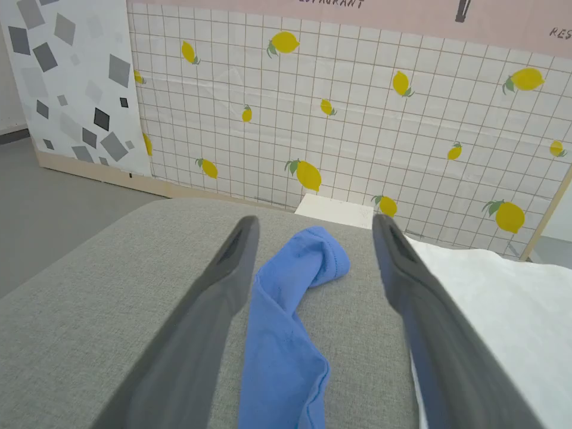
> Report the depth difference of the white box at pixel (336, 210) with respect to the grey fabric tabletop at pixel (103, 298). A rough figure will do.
610 mm
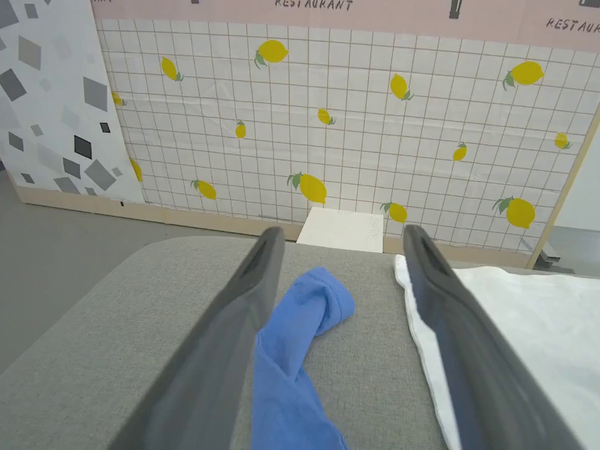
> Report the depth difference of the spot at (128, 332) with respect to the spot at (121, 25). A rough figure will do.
-488 mm
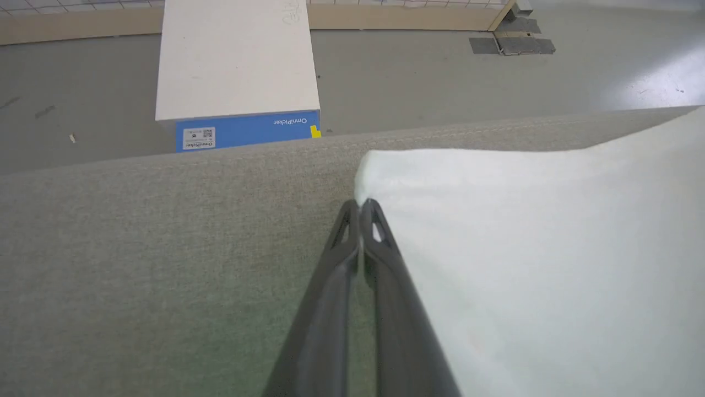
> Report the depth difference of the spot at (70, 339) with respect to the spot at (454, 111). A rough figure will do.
-504 mm
